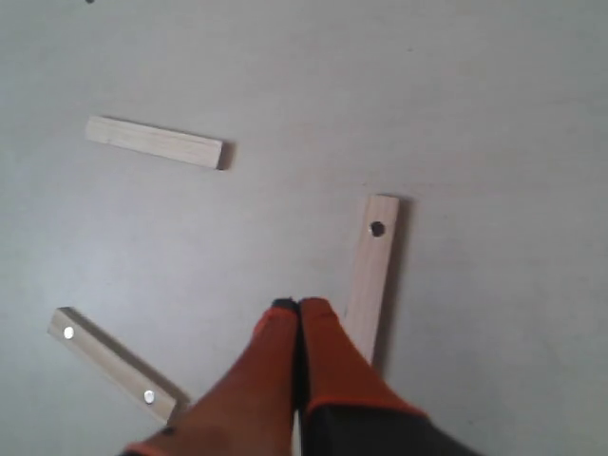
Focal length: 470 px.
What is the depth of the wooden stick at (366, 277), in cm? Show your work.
Physical size: about 1.7 cm
Edges: (354, 275), (385, 280)
Size in pixels = sqrt((385 - 354)^2 + (280 - 275)^2) = 31 px
Depth = focal length * physical size / size in pixels = 470 * 1.7 / 31 = 25.8 cm
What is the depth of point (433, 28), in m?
0.256
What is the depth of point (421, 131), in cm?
25.1
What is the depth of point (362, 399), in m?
0.074
